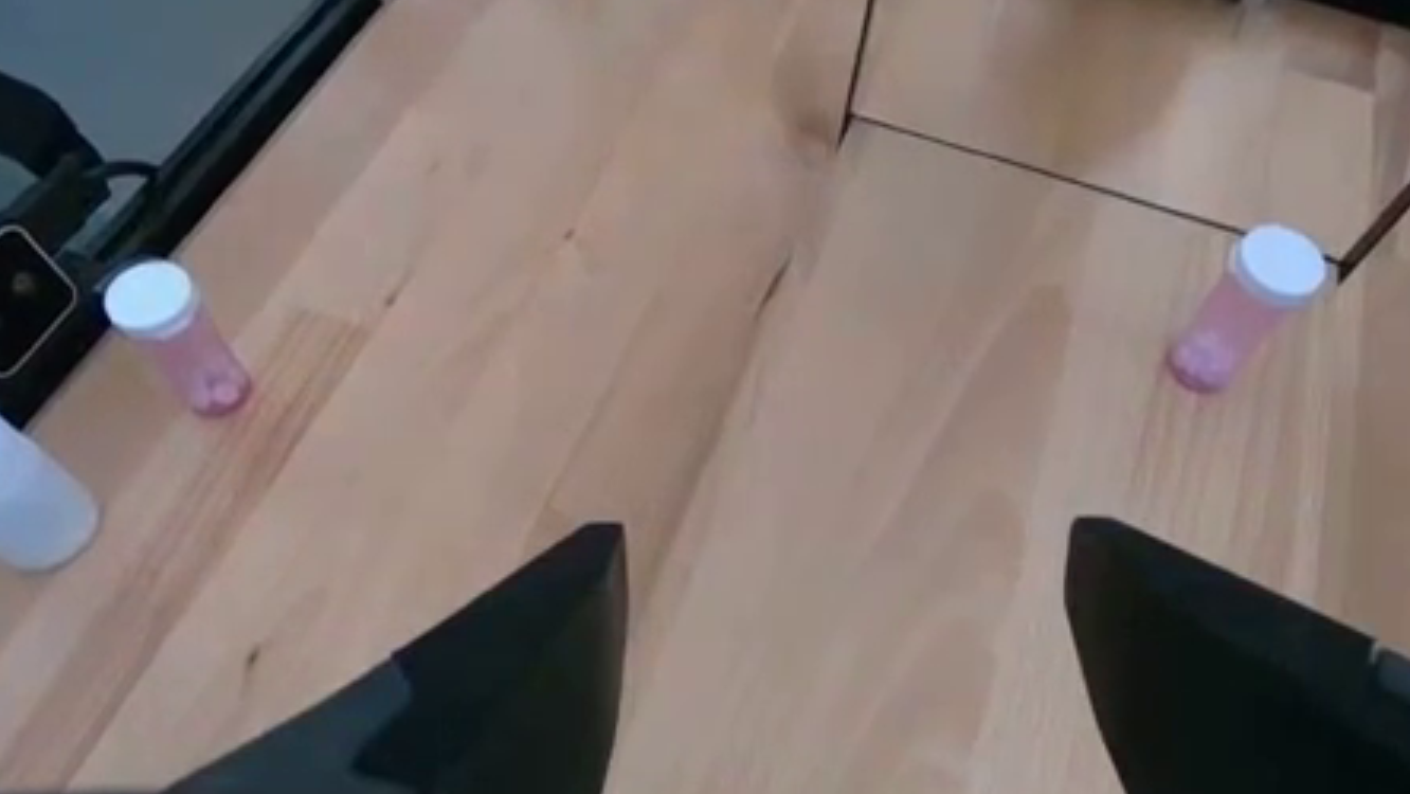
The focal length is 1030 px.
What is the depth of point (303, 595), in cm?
34.5
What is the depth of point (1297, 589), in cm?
32.3
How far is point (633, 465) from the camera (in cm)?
37.8
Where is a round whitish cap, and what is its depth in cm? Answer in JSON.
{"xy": [1275, 258], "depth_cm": 31.2}
